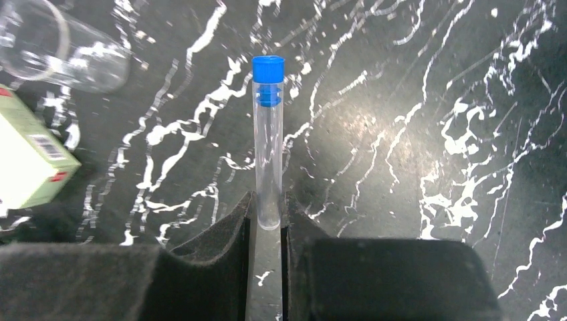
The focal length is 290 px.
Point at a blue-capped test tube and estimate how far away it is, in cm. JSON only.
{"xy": [268, 65], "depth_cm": 11.2}
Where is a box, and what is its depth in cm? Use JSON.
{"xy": [38, 164], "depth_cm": 24.9}
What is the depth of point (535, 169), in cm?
21.9
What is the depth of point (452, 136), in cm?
22.7
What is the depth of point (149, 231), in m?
0.271
